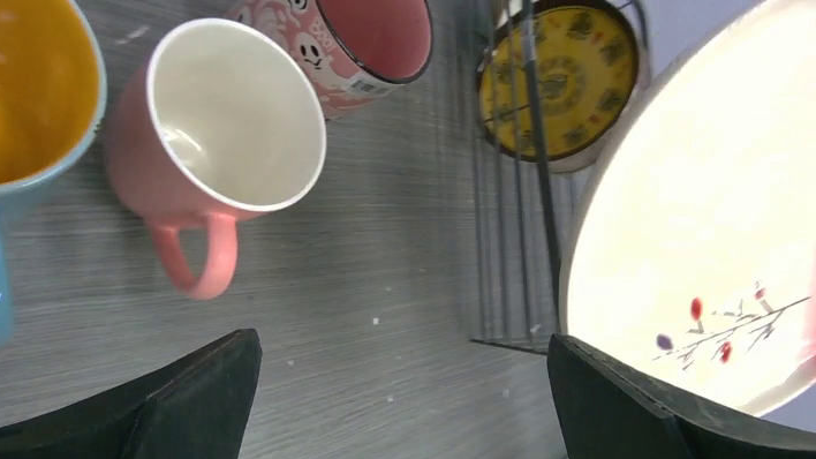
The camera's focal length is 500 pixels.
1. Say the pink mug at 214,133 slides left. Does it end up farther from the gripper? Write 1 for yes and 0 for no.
1
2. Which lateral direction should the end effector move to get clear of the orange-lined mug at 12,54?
right
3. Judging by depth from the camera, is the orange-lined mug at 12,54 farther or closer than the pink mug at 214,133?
closer
